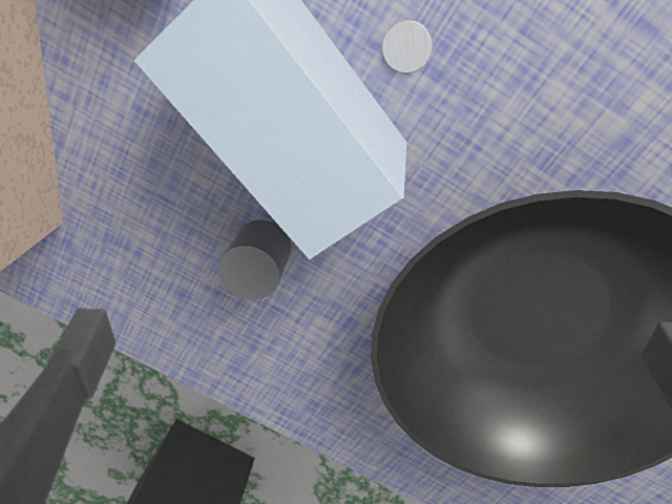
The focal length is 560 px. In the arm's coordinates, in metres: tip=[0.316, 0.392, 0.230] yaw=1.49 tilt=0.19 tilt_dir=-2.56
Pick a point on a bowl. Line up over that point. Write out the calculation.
Bowl: pixel (533, 340)
Where the gripper would land: (401, 114)
Offset right in the image ≈ 0.082 m
Offset up in the image ≈ -0.120 m
Image right, in the arm's axes = (cos(yaw), sin(yaw)) = (cos(1.49), sin(1.49)) = (0.081, 0.997)
Image up, in the arm's axes = (-sin(yaw), cos(yaw)) = (-0.997, 0.081)
Move = offset right × image right + offset up × image up = 0.082 × (0.081, 0.997) + (-0.120) × (-0.997, 0.081) = (0.126, 0.072) m
Goal = tip + move = (0.316, 0.392) + (0.126, 0.072) = (0.442, 0.464) m
Length of the move = √(0.126² + 0.072²) = 0.145 m
Lined up before the move (within 0.02 m)? 0.145 ≥ 0.02, so no
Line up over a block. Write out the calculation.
Block: pixel (281, 113)
Where the gripper would land: (401, 114)
Offset right in the image ≈ -0.041 m
Offset up in the image ≈ 0.016 m
Image right, in the arm's axes = (cos(yaw), sin(yaw)) = (cos(1.49), sin(1.49)) = (0.081, 0.997)
Image up, in the arm's axes = (-sin(yaw), cos(yaw)) = (-0.997, 0.081)
Move = offset right × image right + offset up × image up = -0.041 × (0.081, 0.997) + 0.016 × (-0.997, 0.081) = (-0.019, -0.040) m
Goal = tip + move = (0.316, 0.392) + (-0.019, -0.040) = (0.297, 0.352) m
Length of the move = √((-0.019)² + (-0.040)²) = 0.044 m
Lined up before the move (within 0.02 m)? 0.044 ≥ 0.02, so no
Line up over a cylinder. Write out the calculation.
Cylinder: pixel (255, 259)
Where the gripper would land: (401, 114)
Offset right in the image ≈ -0.066 m
Offset up in the image ≈ -0.068 m
Image right, in the arm's axes = (cos(yaw), sin(yaw)) = (cos(1.49), sin(1.49)) = (0.081, 0.997)
Image up, in the arm's axes = (-sin(yaw), cos(yaw)) = (-0.997, 0.081)
Move = offset right × image right + offset up × image up = -0.066 × (0.081, 0.997) + (-0.068) × (-0.997, 0.081) = (0.062, -0.071) m
Goal = tip + move = (0.316, 0.392) + (0.062, -0.071) = (0.378, 0.321) m
Length of the move = √(0.062² + (-0.071)²) = 0.094 m
Lined up before the move (within 0.02 m)? 0.094 ≥ 0.02, so no
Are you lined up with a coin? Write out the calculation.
Coin: pixel (406, 46)
Where the gripper would land: (401, 114)
Offset right in the image ≈ 0.000 m
Offset up in the image ≈ 0.030 m
Image right, in the arm's axes = (cos(yaw), sin(yaw)) = (cos(1.49), sin(1.49)) = (0.081, 0.997)
Image up, in the arm's axes = (-sin(yaw), cos(yaw)) = (-0.997, 0.081)
Move = offset right × image right + offset up × image up = 0.000 × (0.081, 0.997) + 0.030 × (-0.997, 0.081) = (-0.030, 0.002) m
Goal = tip + move = (0.316, 0.392) + (-0.030, 0.002) = (0.286, 0.394) m
Length of the move = √((-0.030)² + 0.002²) = 0.030 m
Lined up (within 0.02 m)? 0.030 ≥ 0.02, so no
